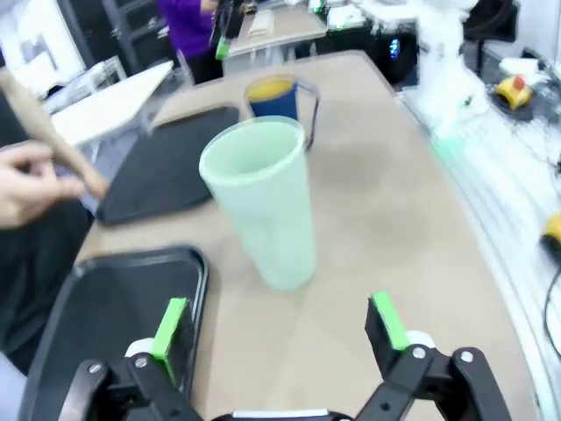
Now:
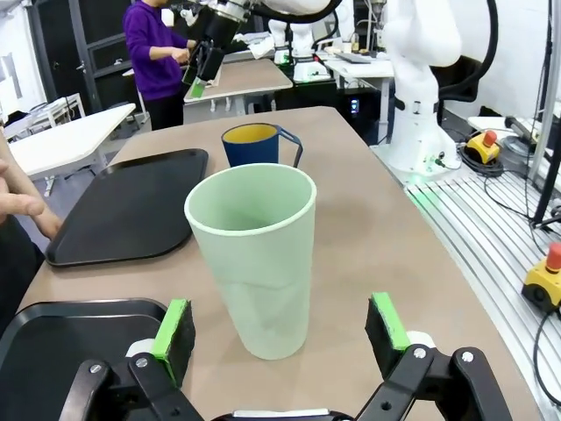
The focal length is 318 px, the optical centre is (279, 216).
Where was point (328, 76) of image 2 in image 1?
[362, 19]
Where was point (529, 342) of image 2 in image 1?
[542, 293]
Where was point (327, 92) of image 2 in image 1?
[363, 34]
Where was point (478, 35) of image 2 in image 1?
out of view
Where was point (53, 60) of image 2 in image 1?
[85, 29]
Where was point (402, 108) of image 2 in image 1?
[428, 51]
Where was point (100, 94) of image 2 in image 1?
[138, 54]
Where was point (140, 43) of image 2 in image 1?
[170, 4]
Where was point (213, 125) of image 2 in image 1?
[245, 80]
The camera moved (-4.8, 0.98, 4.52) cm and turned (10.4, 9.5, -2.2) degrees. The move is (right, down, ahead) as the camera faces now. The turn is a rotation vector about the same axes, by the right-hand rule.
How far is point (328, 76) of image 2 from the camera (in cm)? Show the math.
Match in image 1: (362, 19)
Lens distortion: too large to triangulate
Depth by eye ≈ 171.6 cm
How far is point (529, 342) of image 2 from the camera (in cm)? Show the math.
Match in image 1: (542, 293)
Lens distortion: too large to triangulate
Depth by eye ≈ 36.1 cm
